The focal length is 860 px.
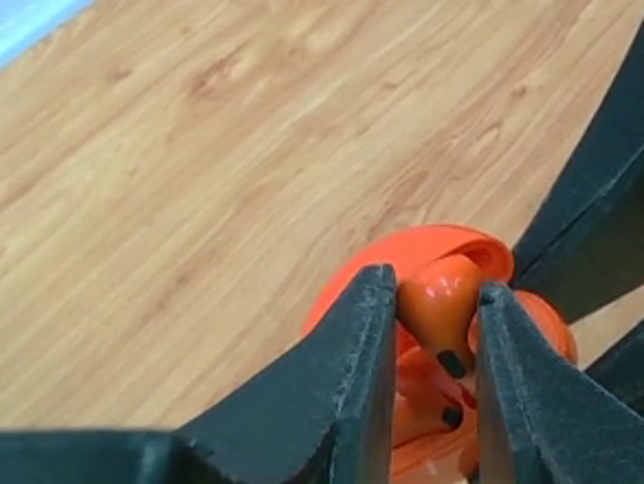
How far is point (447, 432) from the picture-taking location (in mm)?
156

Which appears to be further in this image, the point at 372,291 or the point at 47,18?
the point at 47,18

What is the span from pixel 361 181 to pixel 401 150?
3.1cm

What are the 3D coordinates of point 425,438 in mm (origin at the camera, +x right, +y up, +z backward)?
(19, -36, -157)

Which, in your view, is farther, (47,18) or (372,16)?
(47,18)

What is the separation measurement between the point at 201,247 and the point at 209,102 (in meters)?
0.12

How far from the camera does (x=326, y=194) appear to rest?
1.659ft

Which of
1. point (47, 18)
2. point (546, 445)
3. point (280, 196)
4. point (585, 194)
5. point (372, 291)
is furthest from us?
point (47, 18)

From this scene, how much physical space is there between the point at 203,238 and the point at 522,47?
23.1 cm

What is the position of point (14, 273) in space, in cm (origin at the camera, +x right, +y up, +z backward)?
(-17.8, -1.8, -53.2)

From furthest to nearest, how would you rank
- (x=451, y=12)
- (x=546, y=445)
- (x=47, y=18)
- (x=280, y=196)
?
(x=47, y=18) → (x=451, y=12) → (x=280, y=196) → (x=546, y=445)

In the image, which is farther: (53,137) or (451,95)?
(53,137)

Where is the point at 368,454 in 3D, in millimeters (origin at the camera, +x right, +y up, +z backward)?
(5, -23, -95)

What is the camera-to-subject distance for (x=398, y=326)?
0.479 feet

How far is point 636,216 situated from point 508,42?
39.4 cm

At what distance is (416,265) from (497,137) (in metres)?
0.36

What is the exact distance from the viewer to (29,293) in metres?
0.52

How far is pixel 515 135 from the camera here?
495 millimetres

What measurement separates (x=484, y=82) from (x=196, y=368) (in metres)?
0.24

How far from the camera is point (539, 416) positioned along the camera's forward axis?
0.277ft

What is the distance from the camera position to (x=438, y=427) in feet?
0.51

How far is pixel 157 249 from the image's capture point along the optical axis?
1.690ft

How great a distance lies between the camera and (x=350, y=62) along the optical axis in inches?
22.24
